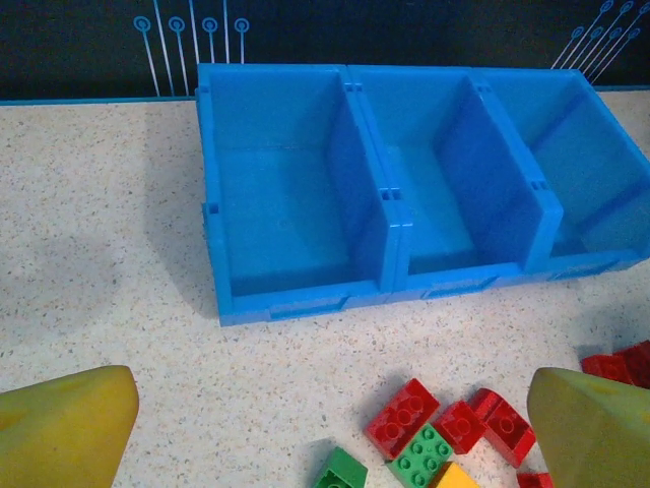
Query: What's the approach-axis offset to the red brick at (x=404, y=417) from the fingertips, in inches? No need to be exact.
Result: Something like 7 inches.
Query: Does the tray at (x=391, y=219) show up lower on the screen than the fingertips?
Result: No.
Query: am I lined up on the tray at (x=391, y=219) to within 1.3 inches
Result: No
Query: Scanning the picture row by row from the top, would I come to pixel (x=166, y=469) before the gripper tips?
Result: No.
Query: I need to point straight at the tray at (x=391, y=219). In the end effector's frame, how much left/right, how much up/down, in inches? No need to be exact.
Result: To center the tray at (x=391, y=219) on the tool axis, the gripper moves 2 inches right and 2 inches down.
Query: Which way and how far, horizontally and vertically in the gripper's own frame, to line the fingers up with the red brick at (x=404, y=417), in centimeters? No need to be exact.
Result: The gripper should go 6 centimeters right and 21 centimeters down.
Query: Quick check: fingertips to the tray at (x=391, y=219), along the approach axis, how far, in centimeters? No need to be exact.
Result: Approximately 23 centimeters.
